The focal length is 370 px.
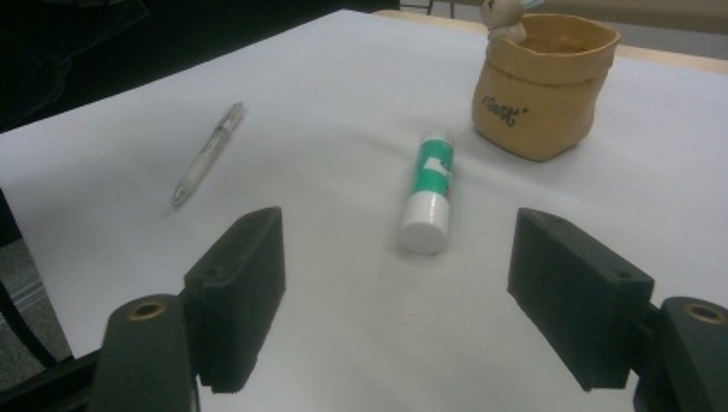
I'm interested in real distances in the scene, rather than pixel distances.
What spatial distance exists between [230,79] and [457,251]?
0.347 meters

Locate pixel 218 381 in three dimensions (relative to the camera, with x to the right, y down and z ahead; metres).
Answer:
(-0.027, 0.033, 0.070)

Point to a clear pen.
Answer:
(206, 155)

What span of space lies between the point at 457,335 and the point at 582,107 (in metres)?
0.171

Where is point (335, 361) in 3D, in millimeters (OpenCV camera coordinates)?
(-13, 71, 170)

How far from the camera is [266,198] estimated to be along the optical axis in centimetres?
26.4

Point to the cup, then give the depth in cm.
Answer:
(539, 88), 23.1 cm

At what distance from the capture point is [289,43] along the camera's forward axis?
506mm

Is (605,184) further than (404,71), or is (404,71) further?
(404,71)

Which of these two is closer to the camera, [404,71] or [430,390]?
[430,390]

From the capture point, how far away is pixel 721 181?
0.234 meters

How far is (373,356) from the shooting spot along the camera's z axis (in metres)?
0.170

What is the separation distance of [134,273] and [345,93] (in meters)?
0.250

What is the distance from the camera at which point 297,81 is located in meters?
0.410

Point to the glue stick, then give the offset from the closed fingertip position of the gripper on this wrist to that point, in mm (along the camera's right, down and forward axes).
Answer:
[430,191], offset (29, -15, 102)

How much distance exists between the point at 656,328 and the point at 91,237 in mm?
299

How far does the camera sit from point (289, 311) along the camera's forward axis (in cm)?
19.2

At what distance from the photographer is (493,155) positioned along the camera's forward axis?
10.89 inches

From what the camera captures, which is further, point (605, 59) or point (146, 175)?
point (146, 175)

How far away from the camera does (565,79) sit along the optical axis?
22.3 centimetres
